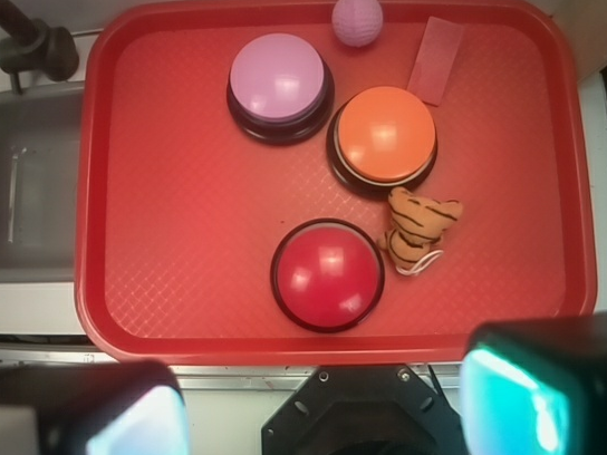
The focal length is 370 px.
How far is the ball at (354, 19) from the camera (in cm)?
29.9
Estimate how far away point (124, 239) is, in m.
0.31
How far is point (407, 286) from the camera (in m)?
0.31
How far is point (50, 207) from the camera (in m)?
0.32
